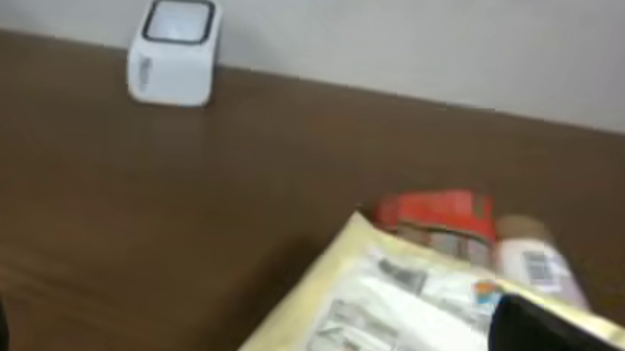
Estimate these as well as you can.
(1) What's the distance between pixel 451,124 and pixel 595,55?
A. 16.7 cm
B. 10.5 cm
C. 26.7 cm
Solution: A. 16.7 cm
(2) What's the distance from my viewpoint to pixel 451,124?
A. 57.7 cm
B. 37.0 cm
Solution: A. 57.7 cm
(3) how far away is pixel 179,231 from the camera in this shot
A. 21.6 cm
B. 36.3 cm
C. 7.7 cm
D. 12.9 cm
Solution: B. 36.3 cm
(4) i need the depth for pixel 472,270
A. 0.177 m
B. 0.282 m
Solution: B. 0.282 m
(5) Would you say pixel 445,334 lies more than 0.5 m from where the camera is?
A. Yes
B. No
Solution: B. No
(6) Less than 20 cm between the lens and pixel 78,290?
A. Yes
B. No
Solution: B. No
